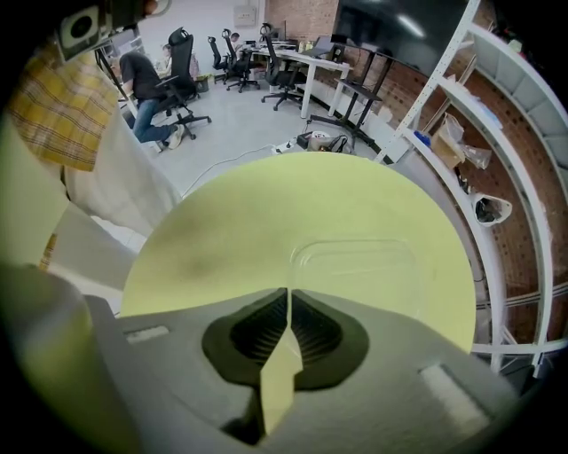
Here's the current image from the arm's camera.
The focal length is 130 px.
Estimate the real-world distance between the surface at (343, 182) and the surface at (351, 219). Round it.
4 cm.
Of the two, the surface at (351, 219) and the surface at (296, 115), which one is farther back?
The surface at (296, 115).
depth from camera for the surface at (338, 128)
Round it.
151 cm.
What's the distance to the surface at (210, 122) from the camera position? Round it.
134 cm.
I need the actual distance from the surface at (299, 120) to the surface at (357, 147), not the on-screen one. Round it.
82 cm.
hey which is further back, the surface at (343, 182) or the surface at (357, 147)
The surface at (357, 147).
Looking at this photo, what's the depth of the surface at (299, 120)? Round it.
148 cm.
